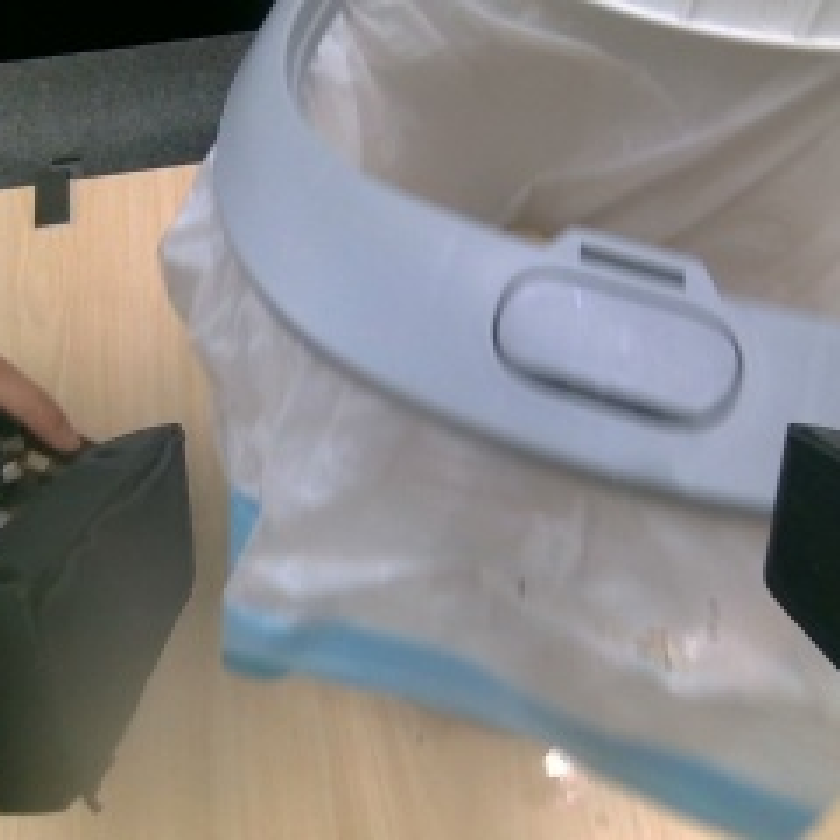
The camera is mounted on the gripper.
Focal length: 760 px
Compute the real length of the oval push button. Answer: 4.0 centimeters
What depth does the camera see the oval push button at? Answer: 12.7 centimeters
